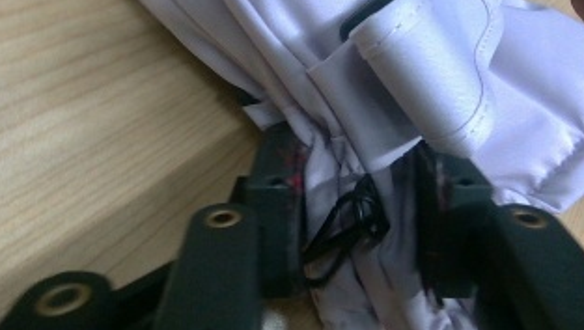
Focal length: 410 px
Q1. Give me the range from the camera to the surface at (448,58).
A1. 0.078 m.

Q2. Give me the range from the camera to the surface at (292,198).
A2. 0.077 m.

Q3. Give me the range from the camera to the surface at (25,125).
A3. 0.091 m.

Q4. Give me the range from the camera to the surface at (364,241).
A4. 0.092 m.

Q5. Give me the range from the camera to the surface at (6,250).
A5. 0.082 m.

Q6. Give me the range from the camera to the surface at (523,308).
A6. 0.057 m.

